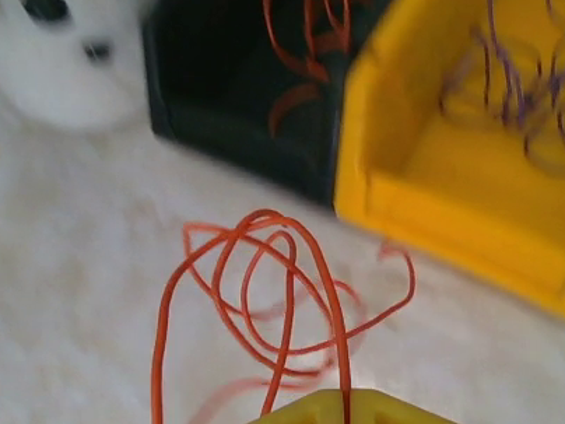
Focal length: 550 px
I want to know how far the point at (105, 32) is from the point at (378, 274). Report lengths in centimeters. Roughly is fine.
19 cm
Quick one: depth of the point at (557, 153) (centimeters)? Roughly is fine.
25 cm
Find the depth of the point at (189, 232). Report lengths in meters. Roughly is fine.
0.32 m
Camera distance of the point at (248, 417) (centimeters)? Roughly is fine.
27 cm
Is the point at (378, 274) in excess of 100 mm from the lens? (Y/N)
Y
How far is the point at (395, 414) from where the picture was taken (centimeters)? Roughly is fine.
8 cm
